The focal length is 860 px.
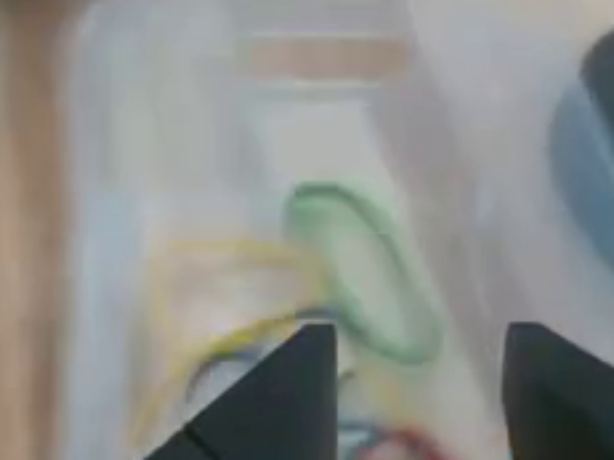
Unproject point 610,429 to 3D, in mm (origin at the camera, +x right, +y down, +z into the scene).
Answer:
(27, 18, 76)

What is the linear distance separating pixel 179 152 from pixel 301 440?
24.3cm

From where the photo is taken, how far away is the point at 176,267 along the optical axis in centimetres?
28.1

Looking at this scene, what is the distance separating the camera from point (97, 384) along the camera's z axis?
253 mm

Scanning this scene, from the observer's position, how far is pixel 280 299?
277 mm

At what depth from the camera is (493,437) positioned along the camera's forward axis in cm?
25.6

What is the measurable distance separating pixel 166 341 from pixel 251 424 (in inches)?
7.51

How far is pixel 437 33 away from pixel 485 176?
80 millimetres

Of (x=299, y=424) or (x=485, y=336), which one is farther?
(x=485, y=336)

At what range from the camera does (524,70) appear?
35.9 cm

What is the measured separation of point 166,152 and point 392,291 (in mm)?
94

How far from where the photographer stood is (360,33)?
0.360 metres

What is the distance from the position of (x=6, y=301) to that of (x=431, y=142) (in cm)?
16.1

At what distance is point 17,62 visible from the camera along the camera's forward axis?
0.326 meters

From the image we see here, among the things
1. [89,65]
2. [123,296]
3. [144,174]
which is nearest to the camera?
[123,296]

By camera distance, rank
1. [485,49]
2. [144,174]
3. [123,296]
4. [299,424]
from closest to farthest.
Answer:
[299,424], [123,296], [144,174], [485,49]

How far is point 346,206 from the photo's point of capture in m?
0.303

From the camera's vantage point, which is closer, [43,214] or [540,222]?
[43,214]

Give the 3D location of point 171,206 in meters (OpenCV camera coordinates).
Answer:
(-0.045, -0.008, 0.294)

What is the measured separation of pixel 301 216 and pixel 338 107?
0.056 meters

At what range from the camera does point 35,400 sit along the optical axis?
0.813 ft

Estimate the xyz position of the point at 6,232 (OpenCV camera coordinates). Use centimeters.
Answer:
(-9.6, 0.1, 28.0)

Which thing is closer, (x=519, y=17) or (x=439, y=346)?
(x=439, y=346)
